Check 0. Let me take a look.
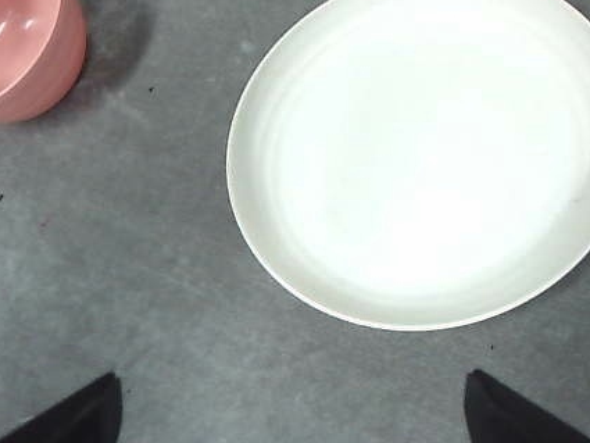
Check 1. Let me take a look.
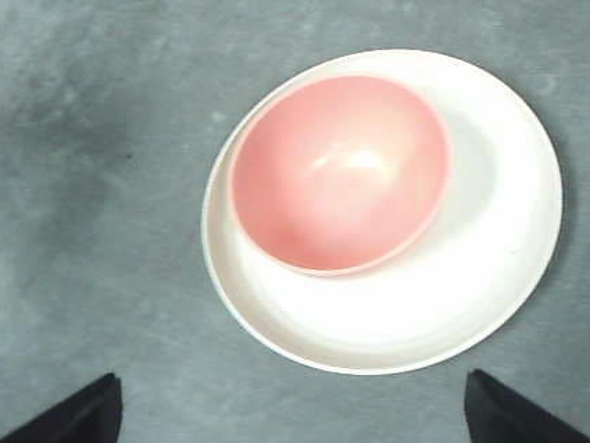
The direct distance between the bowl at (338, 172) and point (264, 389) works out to 14.3 cm.
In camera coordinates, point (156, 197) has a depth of 42.3 cm.
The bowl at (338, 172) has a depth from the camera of 40.1 cm.
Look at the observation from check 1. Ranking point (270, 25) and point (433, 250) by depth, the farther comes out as point (270, 25).
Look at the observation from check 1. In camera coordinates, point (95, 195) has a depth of 43.5 cm.
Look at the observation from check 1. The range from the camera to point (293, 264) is 34.3 cm.
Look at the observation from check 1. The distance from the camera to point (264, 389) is 35.0 cm.
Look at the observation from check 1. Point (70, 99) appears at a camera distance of 48.0 cm.
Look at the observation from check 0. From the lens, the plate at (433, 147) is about 34.0 cm away.
